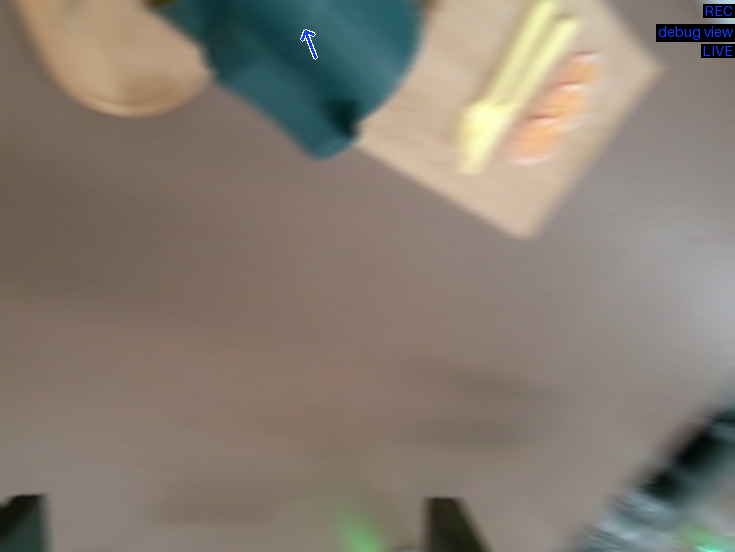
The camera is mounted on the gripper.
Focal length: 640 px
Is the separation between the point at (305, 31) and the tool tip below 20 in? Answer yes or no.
Yes.
